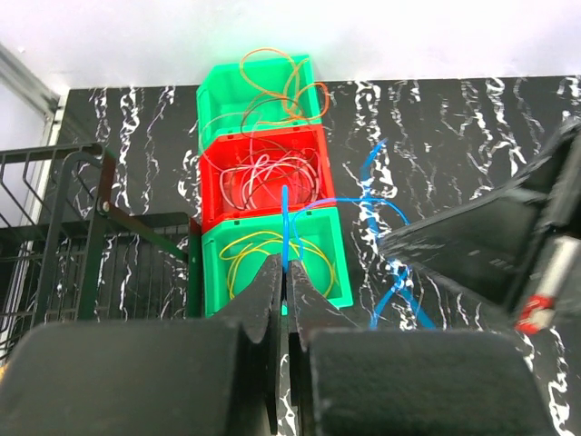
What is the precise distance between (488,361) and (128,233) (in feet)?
1.784

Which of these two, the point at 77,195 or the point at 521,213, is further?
the point at 77,195

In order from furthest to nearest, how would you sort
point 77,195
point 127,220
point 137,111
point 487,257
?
point 137,111 → point 77,195 → point 127,220 → point 487,257

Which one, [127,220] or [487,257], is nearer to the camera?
[487,257]

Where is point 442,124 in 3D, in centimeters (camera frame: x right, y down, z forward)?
(24.1, -15.4, 56.3)

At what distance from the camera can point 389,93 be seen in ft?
1.921

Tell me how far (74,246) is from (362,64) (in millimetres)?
518

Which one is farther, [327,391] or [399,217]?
[399,217]

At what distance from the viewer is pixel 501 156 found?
541 mm

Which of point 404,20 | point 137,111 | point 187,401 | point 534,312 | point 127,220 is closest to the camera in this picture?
point 187,401

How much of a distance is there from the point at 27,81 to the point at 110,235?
0.300 meters

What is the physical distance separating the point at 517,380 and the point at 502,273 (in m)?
0.160

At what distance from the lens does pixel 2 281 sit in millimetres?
478

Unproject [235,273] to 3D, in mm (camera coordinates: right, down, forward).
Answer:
(-77, 72, 487)

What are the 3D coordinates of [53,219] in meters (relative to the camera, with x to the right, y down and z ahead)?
(-0.158, -0.001, 0.231)

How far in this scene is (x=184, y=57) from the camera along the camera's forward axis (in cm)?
54.2

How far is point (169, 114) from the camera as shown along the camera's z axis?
0.582m

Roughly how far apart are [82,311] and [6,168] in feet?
1.408

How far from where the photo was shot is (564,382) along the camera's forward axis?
1.431 ft

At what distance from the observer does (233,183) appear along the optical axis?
0.535m

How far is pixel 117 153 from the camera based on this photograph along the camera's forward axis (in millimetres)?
561

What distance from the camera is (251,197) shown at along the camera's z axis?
0.526m

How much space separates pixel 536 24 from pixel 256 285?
0.600 meters
